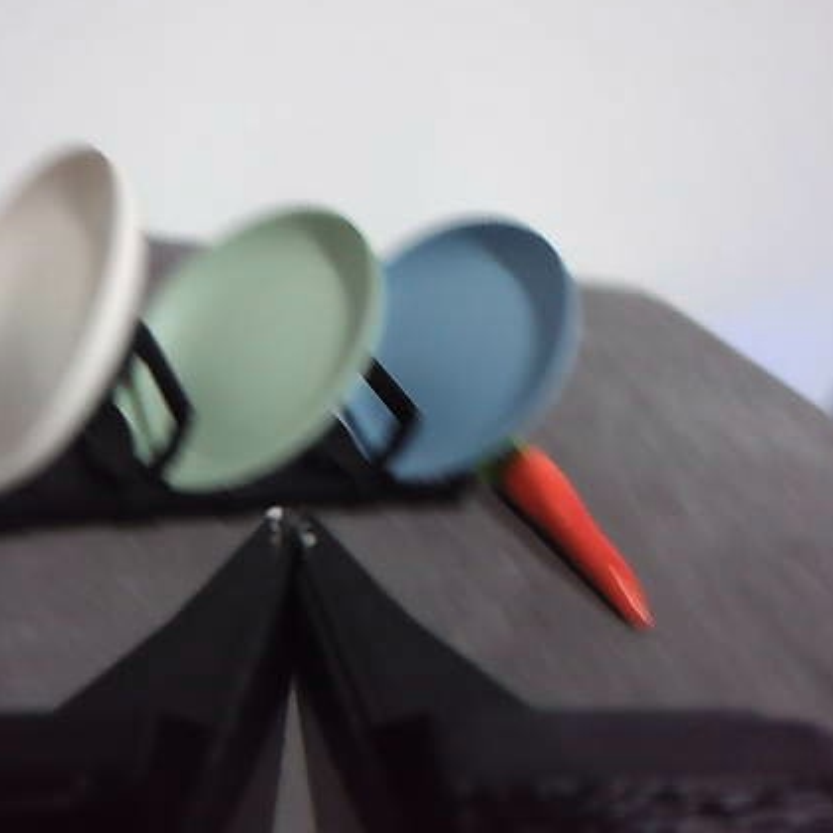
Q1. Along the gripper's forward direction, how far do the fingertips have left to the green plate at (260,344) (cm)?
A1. 43.1

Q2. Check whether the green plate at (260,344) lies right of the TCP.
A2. nope

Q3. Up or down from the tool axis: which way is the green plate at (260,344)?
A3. down

